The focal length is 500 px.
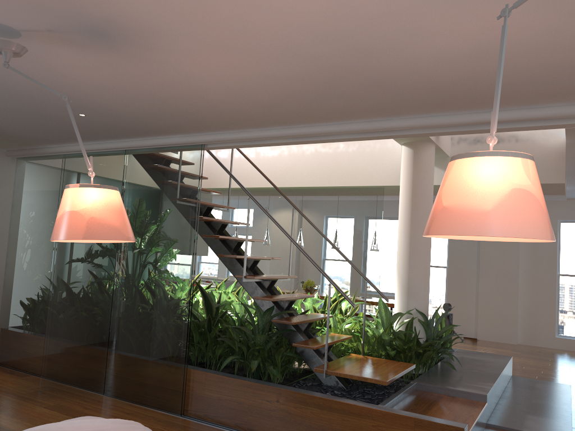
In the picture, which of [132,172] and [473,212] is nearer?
[473,212]

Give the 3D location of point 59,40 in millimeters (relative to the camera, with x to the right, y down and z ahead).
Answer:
(-1097, -845, 2399)

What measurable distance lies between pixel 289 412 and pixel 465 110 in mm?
2459

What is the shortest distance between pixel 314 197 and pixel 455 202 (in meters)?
5.12

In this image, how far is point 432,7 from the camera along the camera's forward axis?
1.87m

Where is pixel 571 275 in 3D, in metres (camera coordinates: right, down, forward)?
(5.13, 1.08, 9.01)

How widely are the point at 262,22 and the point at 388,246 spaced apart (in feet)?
29.8

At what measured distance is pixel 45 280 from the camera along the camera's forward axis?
5.17 m

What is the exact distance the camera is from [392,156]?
5858 millimetres

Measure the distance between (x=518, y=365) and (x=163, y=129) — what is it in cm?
609

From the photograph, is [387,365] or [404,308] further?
[404,308]

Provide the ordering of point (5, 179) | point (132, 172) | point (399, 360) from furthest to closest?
point (5, 179), point (132, 172), point (399, 360)

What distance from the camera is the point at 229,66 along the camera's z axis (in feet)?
8.54

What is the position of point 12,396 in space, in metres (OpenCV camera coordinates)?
(-2.41, 1.58, 4.36)

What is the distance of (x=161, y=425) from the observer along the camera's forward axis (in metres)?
3.89

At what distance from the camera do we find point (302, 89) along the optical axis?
2.89 meters

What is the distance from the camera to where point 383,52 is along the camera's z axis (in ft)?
7.57

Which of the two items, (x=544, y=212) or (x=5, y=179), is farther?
(x=5, y=179)

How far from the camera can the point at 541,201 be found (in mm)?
1331

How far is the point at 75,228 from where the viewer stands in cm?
203

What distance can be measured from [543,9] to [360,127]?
1.69 m

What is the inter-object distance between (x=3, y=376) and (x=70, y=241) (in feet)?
11.7

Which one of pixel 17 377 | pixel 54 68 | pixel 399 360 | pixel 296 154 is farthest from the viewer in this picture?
pixel 296 154
